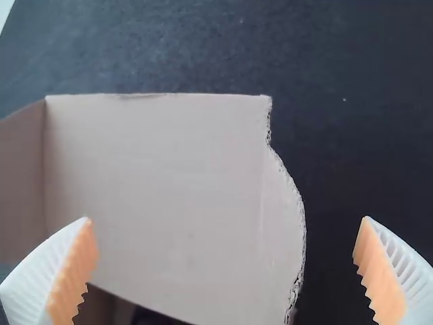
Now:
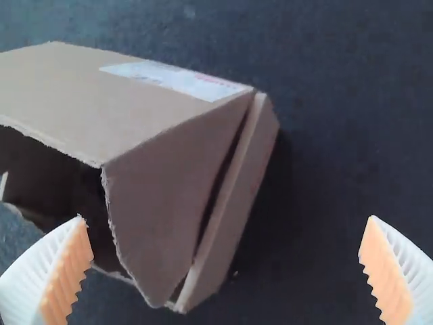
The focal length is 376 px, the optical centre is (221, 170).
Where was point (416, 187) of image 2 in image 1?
out of view
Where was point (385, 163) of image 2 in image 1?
out of view
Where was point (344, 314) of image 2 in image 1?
out of view
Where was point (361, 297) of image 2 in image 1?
out of view
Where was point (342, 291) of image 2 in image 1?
out of view
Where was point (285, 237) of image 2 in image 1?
out of view
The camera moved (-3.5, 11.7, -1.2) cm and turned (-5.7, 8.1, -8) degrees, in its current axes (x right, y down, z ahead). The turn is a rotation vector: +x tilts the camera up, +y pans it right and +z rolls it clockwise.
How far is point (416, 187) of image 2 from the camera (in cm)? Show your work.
Same point in image 1: out of view, so can't triangulate
Depth: about 25.2 cm
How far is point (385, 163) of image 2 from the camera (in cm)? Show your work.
Same point in image 1: out of view, so can't triangulate
Depth: about 26.0 cm
